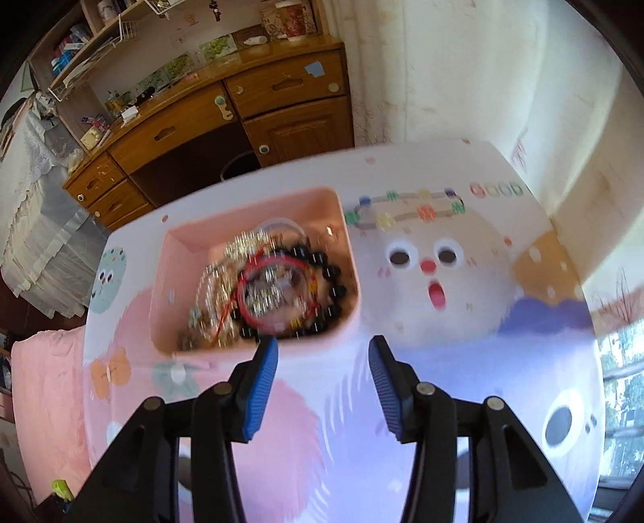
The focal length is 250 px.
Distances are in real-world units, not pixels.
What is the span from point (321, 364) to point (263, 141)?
0.752m

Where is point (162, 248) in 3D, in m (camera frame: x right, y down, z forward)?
(-0.156, -0.028, 0.203)

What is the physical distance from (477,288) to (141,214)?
116.0 cm

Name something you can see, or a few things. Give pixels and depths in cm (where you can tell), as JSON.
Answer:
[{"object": "white wall", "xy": [483, 73]}, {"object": "cartoon-printed table", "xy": [443, 362], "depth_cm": 16.5}, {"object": "pink open box", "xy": [169, 278], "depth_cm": 20.4}]

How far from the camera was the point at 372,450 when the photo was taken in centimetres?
14.6

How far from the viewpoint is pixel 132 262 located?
0.277 m

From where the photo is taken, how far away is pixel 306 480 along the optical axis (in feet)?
0.467

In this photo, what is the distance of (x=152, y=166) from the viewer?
76.7 cm

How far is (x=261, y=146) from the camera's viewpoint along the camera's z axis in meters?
0.715

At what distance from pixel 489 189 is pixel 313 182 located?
20.9cm

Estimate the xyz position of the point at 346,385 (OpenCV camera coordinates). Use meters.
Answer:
(0.018, 0.081, 0.172)

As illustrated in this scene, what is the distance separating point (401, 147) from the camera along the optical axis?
0.901 feet

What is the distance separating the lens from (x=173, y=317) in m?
0.195

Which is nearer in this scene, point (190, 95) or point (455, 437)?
point (455, 437)

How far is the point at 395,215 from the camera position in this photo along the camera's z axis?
0.229 m

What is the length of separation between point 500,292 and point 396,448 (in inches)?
6.17

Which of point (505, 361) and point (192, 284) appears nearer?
point (505, 361)

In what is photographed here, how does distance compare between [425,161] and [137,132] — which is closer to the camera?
[425,161]
